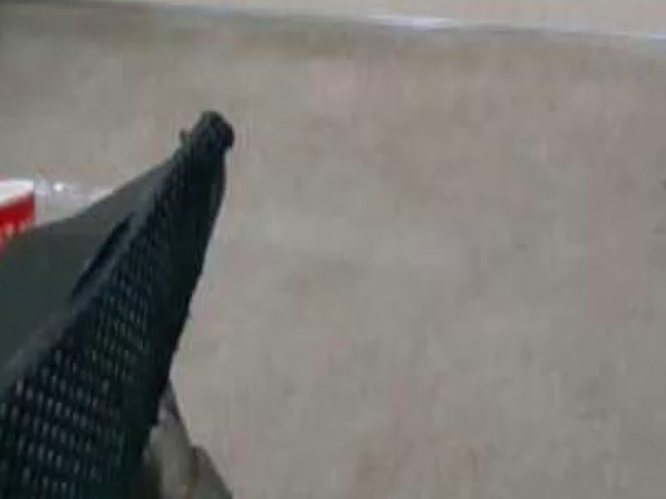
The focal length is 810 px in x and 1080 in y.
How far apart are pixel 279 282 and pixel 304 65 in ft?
1.296

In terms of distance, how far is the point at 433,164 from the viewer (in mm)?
926

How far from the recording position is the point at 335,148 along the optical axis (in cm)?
97.0

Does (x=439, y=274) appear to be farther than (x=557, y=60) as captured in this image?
No

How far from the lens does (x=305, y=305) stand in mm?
776

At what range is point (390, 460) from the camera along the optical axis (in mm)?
631

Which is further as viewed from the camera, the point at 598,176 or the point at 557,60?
the point at 557,60

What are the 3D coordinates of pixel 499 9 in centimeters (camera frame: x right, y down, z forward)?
(24.3, -26.3, 115.9)

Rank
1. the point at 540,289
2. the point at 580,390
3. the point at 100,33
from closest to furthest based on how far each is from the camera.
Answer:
1. the point at 580,390
2. the point at 540,289
3. the point at 100,33

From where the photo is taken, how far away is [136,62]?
3.875 ft

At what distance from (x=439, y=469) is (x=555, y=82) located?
56.2cm

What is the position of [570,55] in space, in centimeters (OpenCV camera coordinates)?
(33.3, -20.4, 110.1)

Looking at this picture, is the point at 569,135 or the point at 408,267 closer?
the point at 408,267

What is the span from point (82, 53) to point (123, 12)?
0.116m

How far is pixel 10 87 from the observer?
45.11 inches

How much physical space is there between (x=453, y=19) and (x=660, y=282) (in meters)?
0.545

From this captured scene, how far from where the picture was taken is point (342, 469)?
631mm

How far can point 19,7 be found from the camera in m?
1.347

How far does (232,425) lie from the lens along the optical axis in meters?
0.681

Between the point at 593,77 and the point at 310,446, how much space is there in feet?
2.017

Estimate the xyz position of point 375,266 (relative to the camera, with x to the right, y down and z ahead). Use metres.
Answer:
(0.044, 0.012, 0.805)

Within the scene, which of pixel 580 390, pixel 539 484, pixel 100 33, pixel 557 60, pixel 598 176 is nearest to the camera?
pixel 539 484

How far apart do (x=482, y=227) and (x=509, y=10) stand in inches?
16.48
